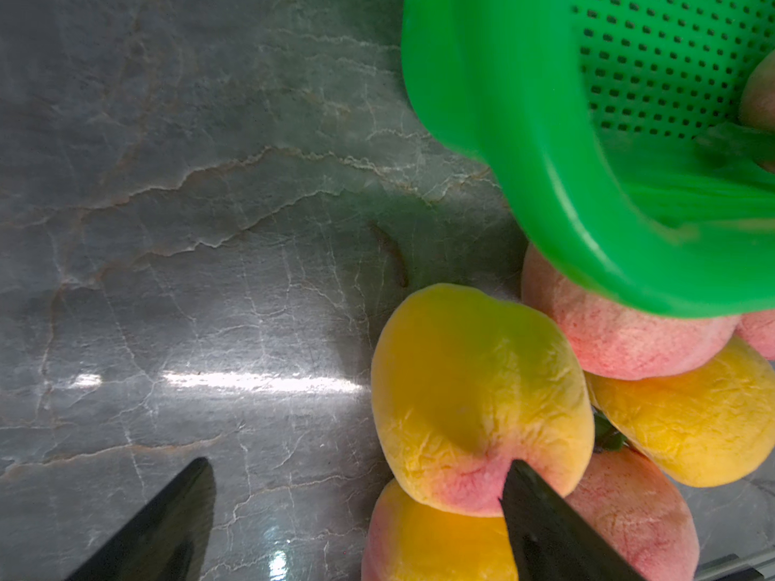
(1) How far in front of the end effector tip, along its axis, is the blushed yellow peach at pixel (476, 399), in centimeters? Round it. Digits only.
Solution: 2
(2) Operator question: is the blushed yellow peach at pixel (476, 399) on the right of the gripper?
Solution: yes
